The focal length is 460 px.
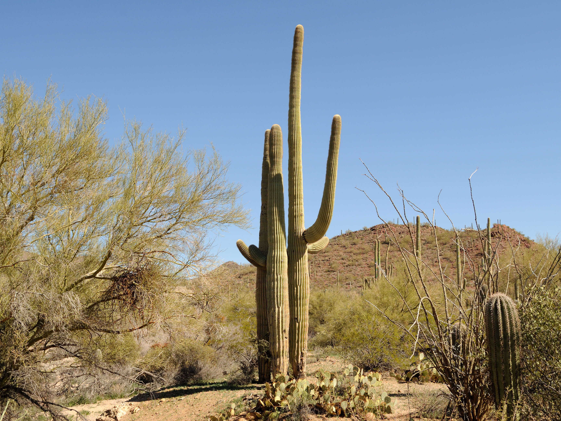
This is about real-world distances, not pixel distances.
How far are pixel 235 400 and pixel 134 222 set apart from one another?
14.7ft

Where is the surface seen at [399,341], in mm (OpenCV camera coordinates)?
(3223, 3535, 12340)

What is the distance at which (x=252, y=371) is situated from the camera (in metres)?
13.5

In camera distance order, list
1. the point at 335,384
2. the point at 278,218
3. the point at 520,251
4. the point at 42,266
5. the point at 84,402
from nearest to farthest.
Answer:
the point at 335,384 → the point at 42,266 → the point at 278,218 → the point at 84,402 → the point at 520,251

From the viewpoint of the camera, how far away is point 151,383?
12.5 m

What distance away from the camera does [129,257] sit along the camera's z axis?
994 centimetres

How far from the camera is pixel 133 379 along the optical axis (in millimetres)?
10693

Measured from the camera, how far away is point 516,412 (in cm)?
452

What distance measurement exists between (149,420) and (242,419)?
3409 millimetres

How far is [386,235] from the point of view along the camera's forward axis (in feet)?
17.7

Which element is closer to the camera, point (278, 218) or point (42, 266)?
point (42, 266)

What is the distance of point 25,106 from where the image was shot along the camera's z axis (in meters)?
9.66

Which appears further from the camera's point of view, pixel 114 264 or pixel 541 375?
pixel 114 264

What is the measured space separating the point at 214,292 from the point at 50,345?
12.2 feet

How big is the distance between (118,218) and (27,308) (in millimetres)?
2465

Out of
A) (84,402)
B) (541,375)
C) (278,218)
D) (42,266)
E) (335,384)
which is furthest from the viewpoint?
(84,402)

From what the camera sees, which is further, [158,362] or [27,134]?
[158,362]

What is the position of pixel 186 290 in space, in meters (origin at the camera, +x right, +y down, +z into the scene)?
(-2.33, 2.00, 11.37)

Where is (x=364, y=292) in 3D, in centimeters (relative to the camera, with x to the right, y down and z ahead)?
(316, 308, 1717)

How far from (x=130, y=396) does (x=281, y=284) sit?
724cm

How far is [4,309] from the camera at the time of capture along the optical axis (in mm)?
9096

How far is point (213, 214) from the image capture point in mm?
11995

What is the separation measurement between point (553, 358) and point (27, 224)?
30.3ft
